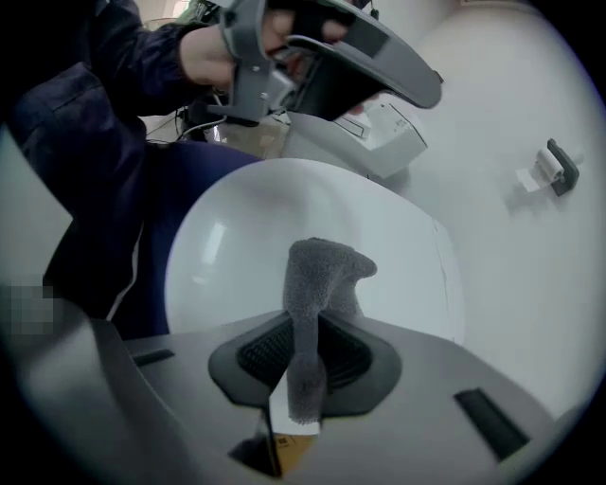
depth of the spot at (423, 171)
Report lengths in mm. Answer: About 647 mm from the camera.
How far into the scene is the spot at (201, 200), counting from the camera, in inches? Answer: Depth: 4.2 in.
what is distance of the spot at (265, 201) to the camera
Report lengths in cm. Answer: Approximately 14.1 cm.
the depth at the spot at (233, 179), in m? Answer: I'd say 0.128 m.
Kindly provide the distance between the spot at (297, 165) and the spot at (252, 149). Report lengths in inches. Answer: Best guess: 32.2 in.
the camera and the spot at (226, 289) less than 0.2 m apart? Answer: yes
